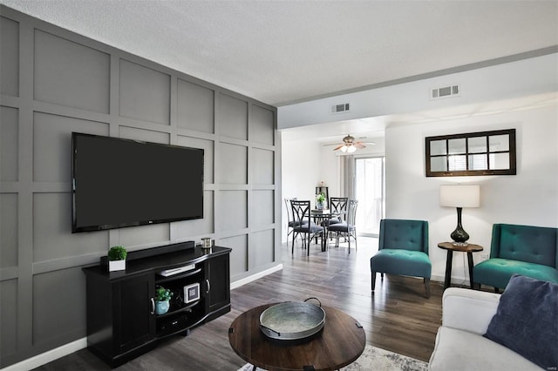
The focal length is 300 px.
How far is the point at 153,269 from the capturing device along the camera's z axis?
2543 mm

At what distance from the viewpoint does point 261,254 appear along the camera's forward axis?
15.0 feet

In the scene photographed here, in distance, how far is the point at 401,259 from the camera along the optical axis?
3.64m

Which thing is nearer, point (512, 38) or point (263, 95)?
point (512, 38)

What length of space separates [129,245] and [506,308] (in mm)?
3043

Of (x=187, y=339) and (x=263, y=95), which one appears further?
(x=263, y=95)

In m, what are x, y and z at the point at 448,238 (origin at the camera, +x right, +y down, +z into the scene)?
(2.38, 0.74, 4.15)

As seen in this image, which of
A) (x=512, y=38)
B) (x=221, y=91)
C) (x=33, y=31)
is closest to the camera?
(x=33, y=31)

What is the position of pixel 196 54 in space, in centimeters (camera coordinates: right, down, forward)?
(-84, -134, 302)

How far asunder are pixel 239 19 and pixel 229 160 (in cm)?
197

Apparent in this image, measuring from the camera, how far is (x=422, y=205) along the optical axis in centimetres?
434

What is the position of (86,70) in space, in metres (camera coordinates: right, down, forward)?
(-1.72, -1.02, 2.64)

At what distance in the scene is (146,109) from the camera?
3.09 metres

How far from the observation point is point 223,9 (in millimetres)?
2268

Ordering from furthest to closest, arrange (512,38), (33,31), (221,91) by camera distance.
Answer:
1. (221,91)
2. (512,38)
3. (33,31)

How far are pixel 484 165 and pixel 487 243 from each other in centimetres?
102

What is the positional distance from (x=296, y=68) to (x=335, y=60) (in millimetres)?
449

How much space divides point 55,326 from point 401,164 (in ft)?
14.7

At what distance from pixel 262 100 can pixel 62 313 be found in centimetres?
356

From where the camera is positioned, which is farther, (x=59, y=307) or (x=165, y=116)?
(x=165, y=116)

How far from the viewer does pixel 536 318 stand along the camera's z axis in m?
1.58

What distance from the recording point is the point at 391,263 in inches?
145

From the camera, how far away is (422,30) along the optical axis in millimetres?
2598
